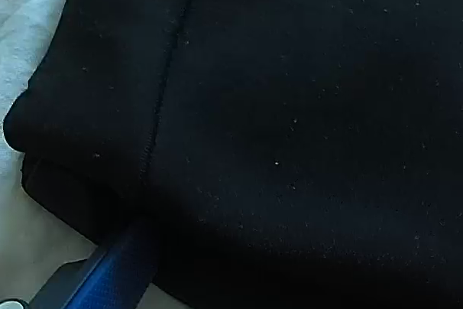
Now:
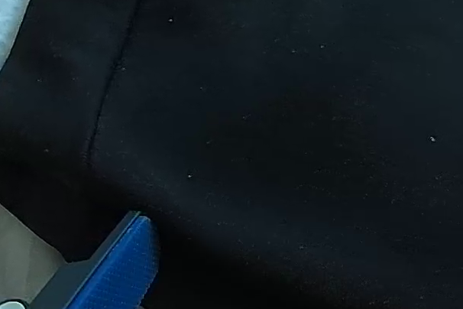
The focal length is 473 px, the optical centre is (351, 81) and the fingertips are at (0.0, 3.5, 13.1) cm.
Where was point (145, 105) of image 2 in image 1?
[215, 83]
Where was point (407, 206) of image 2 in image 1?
out of view
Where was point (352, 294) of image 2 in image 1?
out of view
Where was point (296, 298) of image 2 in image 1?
[409, 295]
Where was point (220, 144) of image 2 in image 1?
[307, 123]
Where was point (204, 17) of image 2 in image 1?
out of view
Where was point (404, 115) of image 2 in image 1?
out of view
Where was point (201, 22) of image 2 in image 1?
out of view
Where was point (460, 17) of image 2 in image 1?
out of view
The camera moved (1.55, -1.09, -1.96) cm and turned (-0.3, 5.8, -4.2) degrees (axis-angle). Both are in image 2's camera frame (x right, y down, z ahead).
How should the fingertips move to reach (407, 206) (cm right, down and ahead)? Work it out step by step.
Match in image 1: out of view, so can't triangulate
Depth ≈ 15.0 cm
Right of the camera = (x - centre x) · depth / focal length = (407 - 351) · 15.0 / 473 = 1.8 cm
Down from the camera = (y - centre y) · depth / focal length = (206 - 81) · 15.0 / 473 = 4.0 cm
From the fingertips = (right, down, depth) - fingertips = (1.8, 4.0, 15.0) - (0.0, 3.5, 13.1) = (1.8, 0.5, 1.9) cm
Between the fingers? no
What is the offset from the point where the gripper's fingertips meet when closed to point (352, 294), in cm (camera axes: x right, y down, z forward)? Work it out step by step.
Match in image 1: out of view, so can't triangulate
Depth ≈ 12.8 cm
Right of the camera ≈ 0.0 cm
Down from the camera ≈ 6.2 cm
From the fingertips = (right, down, depth) - fingertips = (0.0, 6.2, 12.8) - (0.0, 3.5, 13.1) = (0.0, 2.7, -0.3) cm
Between the fingers? no
